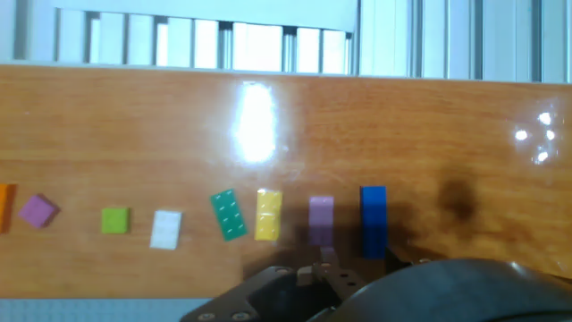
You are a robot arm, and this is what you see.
the blue small Lego block at pixel (372, 193) width = 17 mm
the blue small Lego block at pixel (372, 193) size along longest axis = 49 mm
the blue small Lego block at pixel (372, 193) range from camera = 276 mm
